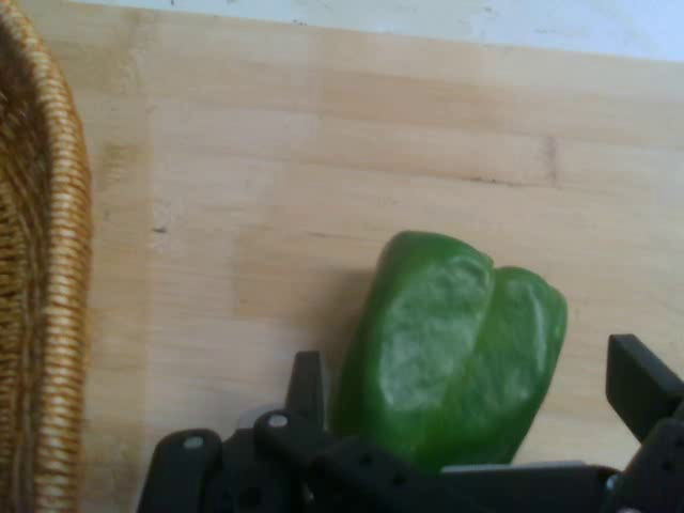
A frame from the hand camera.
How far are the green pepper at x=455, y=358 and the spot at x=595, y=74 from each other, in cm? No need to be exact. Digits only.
17

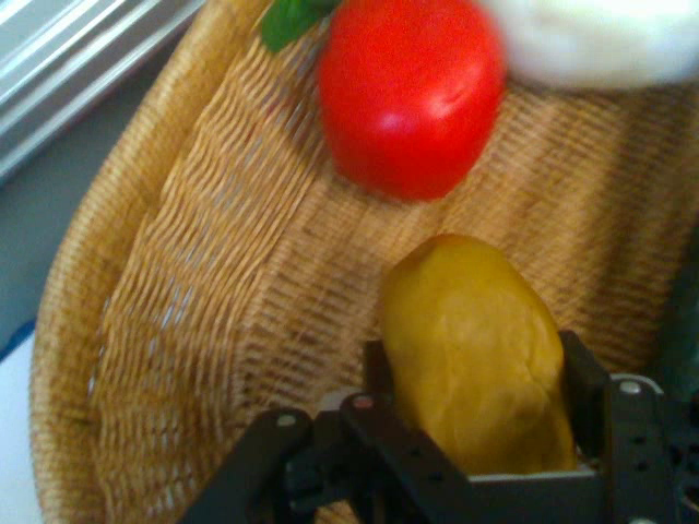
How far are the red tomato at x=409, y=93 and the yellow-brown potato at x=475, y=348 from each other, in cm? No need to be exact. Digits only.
10

